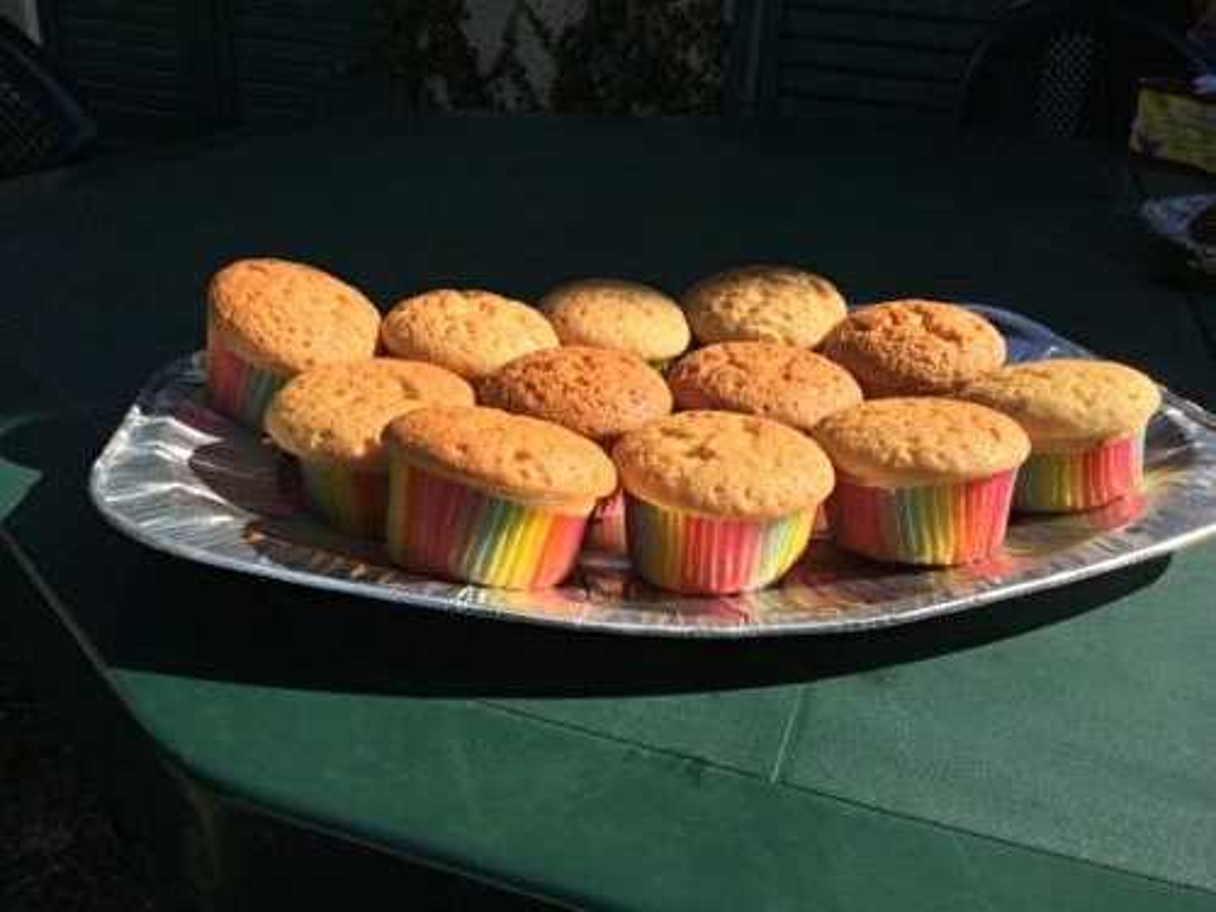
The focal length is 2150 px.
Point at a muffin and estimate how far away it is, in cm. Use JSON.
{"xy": [490, 494], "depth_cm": 65.2}
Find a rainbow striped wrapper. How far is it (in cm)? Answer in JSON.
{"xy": [477, 533], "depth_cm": 65.3}
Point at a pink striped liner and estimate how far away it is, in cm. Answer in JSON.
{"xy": [922, 519], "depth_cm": 68.3}
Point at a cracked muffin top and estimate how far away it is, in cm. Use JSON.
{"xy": [504, 453], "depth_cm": 65.8}
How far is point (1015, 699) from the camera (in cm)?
64.1
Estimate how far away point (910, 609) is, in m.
0.650
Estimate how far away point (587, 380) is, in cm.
71.8
